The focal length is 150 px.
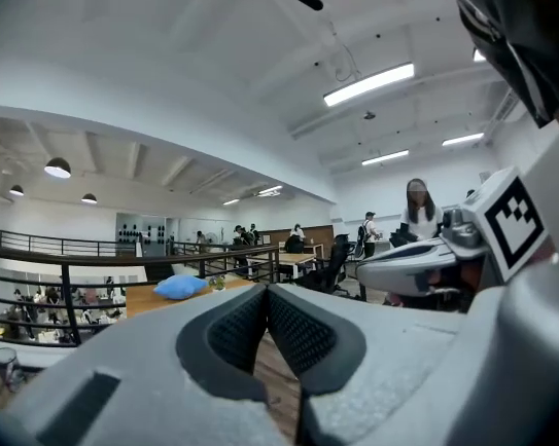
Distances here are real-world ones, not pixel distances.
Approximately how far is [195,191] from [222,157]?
5428 mm

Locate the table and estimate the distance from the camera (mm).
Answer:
(148, 298), 806 mm

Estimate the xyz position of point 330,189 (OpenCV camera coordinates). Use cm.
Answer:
(174.4, -110.7, 506.6)

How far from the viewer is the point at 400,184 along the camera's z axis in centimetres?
437.9

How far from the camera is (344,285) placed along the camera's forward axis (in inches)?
134.09

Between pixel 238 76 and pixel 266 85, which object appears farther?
pixel 266 85

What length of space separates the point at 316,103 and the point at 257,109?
1.207 meters

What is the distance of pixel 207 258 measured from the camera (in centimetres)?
160.1

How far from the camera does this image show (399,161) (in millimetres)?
4335

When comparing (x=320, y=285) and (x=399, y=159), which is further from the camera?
(x=399, y=159)

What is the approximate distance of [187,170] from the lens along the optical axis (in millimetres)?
4828

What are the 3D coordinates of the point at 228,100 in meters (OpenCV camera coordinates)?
(-0.796, -1.951, 1.952)

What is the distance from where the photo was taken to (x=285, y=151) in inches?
121.13

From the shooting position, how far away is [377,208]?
191.92 inches

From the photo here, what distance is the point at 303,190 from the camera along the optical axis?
11.539 feet

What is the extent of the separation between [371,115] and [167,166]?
19.791ft

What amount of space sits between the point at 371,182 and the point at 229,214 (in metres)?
6.058

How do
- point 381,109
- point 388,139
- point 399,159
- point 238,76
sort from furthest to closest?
point 399,159 > point 388,139 > point 381,109 > point 238,76
